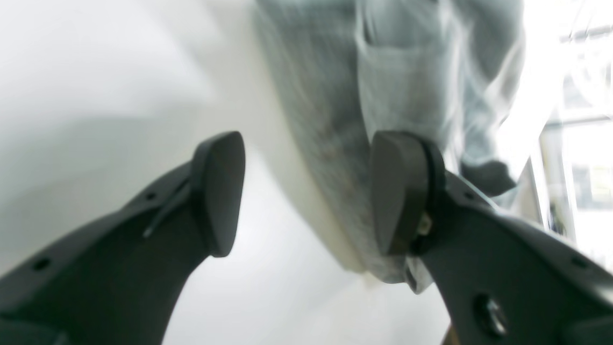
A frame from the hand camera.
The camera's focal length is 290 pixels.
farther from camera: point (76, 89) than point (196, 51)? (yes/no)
no

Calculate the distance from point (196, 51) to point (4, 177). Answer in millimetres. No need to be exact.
78mm

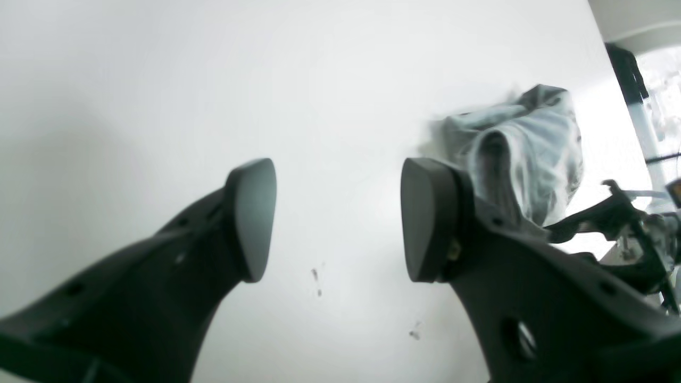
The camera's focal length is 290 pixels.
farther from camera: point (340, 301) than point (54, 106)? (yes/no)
yes

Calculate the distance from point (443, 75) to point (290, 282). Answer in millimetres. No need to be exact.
307mm

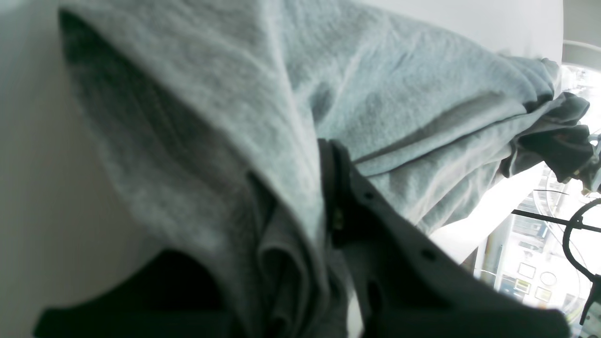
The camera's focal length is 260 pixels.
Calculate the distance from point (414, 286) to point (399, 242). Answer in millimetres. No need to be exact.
11mm

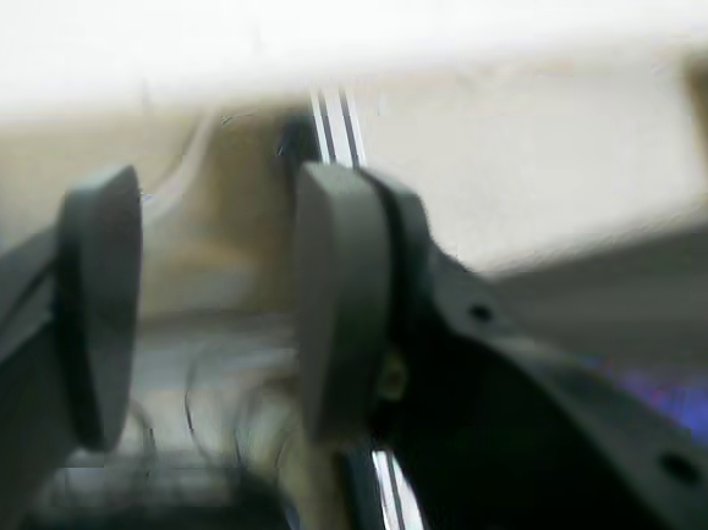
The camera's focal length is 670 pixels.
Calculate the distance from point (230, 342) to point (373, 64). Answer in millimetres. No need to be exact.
746mm

